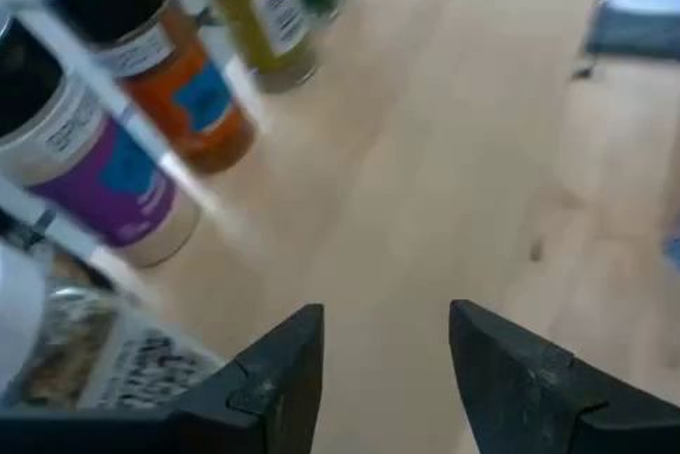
Is the black-lidded orange bottle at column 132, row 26 left or right of the gripper, and by how much?
=> 9.0 cm to the left.
you're the gripper. is the white-lidded jar at column 10, row 338 less than 5 cm from your fingertips?
=> No.
I'd like to know the vertical offset, gripper frame, from my fingers' line to the black-lidded orange bottle.
=> 7.4 cm up.
how much further does the gripper need to advance to be level with the black-lidded orange bottle
=> 9.3 cm.
